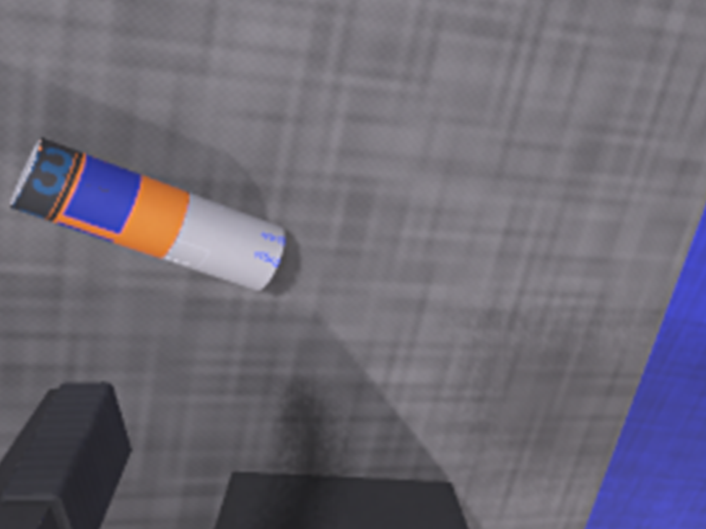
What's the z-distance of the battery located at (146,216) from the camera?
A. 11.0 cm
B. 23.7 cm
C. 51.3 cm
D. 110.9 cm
B
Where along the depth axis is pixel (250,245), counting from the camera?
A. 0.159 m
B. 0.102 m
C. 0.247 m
C
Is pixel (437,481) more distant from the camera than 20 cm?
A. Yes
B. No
A
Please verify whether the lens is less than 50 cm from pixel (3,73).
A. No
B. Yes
B
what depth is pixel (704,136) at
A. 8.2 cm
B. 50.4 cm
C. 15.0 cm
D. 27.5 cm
D
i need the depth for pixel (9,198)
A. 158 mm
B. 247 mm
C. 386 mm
B
